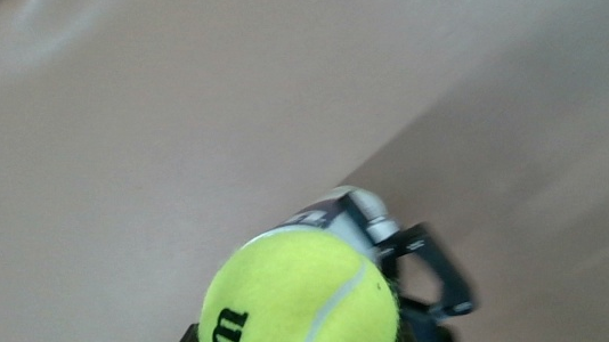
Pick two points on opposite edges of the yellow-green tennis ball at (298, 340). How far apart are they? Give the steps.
Real size ≈ 5.7 cm
Endpoints: (200, 340), (395, 340)
Apparent size = 395 - 200 = 195 px
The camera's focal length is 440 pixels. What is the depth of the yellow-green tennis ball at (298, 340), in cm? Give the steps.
Depth = focal length × real size / apparent size = 440 × 5.7 / 195 = 12.9 cm
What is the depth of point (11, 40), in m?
0.46
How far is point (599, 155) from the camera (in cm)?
39.4
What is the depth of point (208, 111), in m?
0.45
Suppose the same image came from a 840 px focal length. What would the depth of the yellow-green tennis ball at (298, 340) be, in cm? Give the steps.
Depth = focal length × real size / apparent size = 840 × 5.7 / 195 = 24.6 cm
